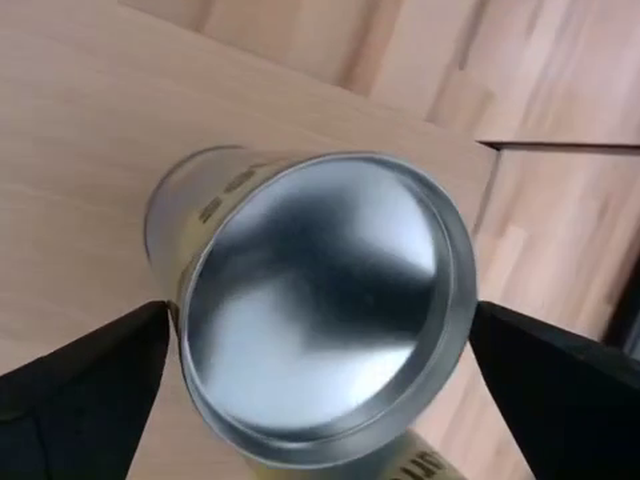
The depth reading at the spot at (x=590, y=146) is 12.9 inches.
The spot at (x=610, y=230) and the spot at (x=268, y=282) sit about 13.8 inches from each other.
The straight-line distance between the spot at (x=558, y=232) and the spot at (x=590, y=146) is 2.6 inches.
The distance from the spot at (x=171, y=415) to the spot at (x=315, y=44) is 7.5 inches.
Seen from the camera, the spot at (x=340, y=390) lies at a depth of 4.7 inches.
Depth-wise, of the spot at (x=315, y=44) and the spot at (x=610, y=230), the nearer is the spot at (x=315, y=44).
